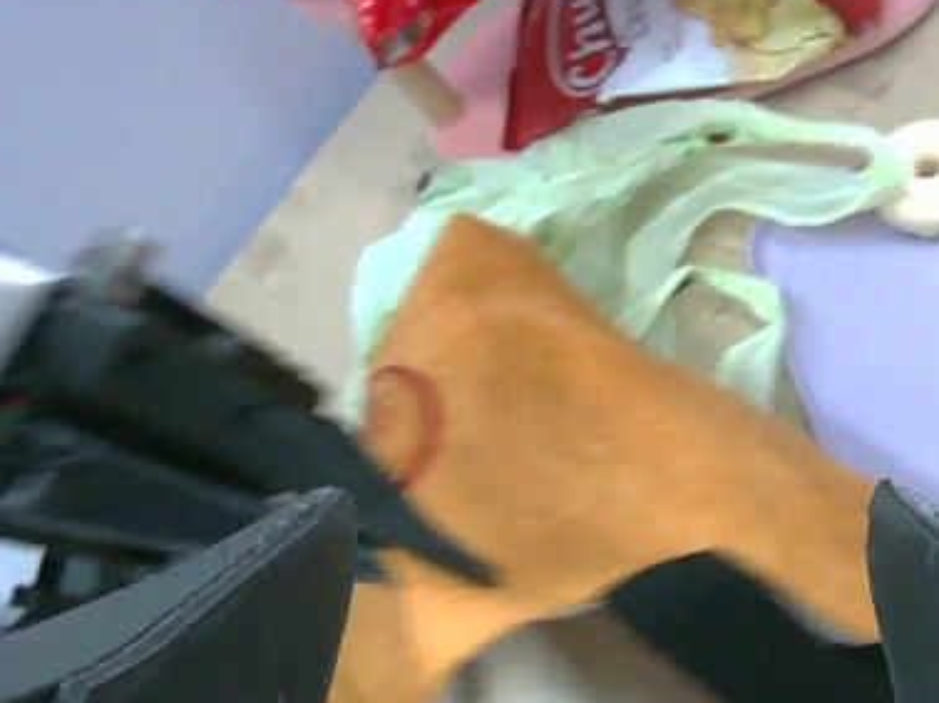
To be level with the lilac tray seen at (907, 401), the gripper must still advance 0.241 m.
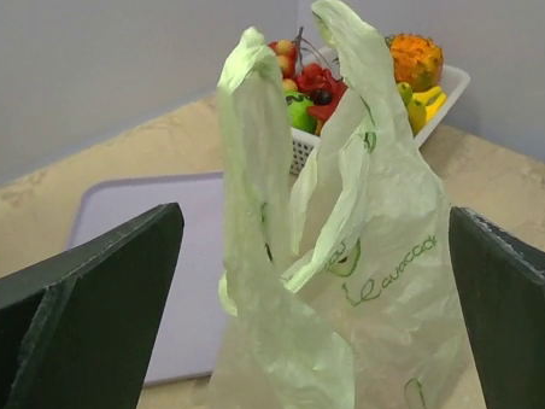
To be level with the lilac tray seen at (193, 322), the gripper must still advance 0.100 m.
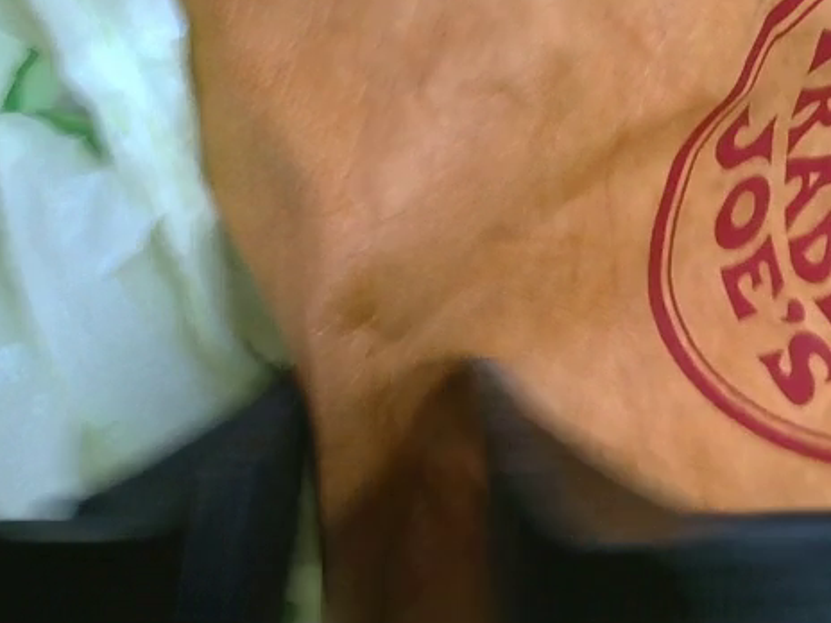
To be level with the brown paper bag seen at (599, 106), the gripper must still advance 0.042 m.
